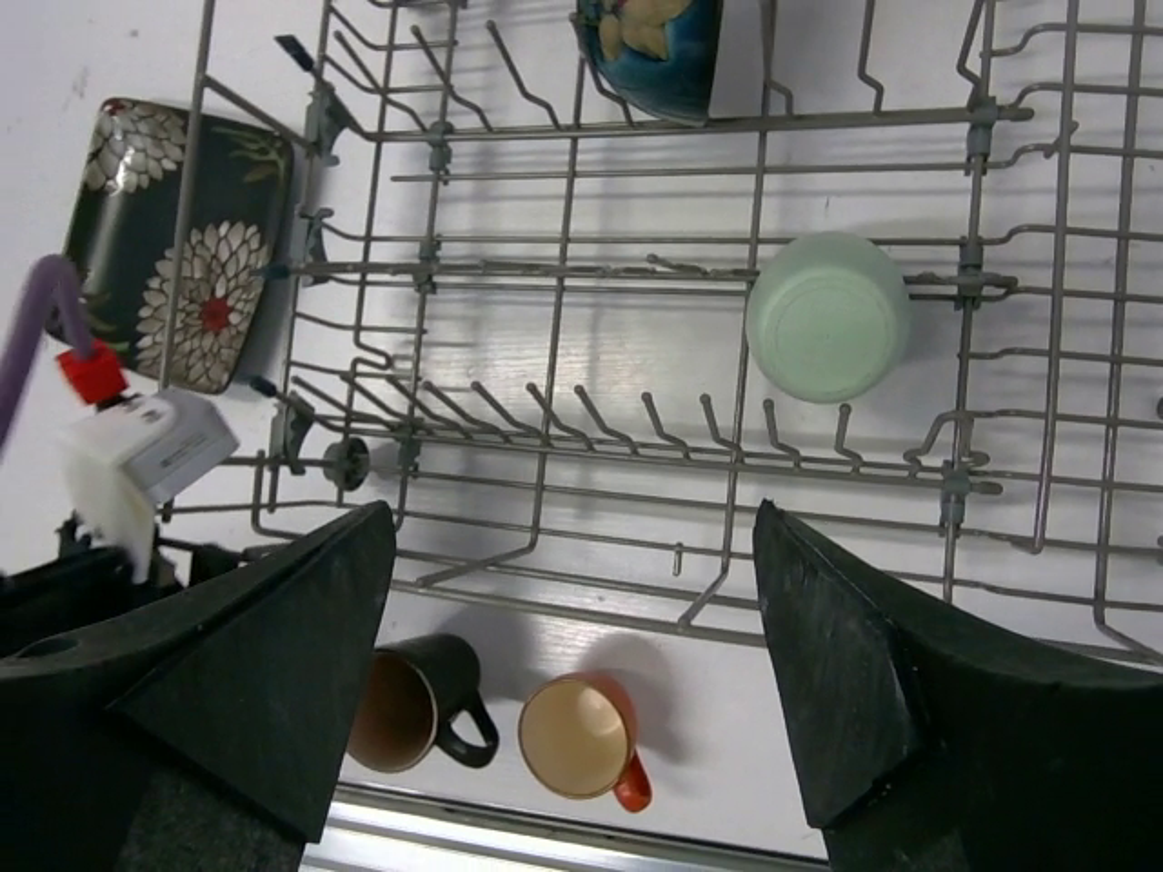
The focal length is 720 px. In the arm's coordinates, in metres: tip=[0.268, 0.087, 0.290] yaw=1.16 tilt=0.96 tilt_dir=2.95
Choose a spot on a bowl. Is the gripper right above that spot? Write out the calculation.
Bowl: pixel (646, 46)
Going straight down, the gripper lands at: (736, 486)
Gap right in the picture ≈ -0.025 m
Gap up in the picture ≈ 0.204 m
Picture right, in the arm's axes = (cos(yaw), sin(yaw)) = (cos(1.16), sin(1.16)) = (0.399, 0.917)
Picture up, in the arm's axes = (-sin(yaw), cos(yaw)) = (-0.917, 0.399)
Move = gap right * picture right + gap up * picture up = -0.025 * (0.399, 0.917) + 0.204 * (-0.917, 0.399) = (-0.197, 0.058) m
Goal = tip + move = (0.268, 0.087) + (-0.197, 0.058) = (0.071, 0.145) m
Length of the move = sqrt((-0.197)^2 + 0.058^2) = 0.205 m
Lined up (within 0.02 m)? 0.205 >= 0.02, so no
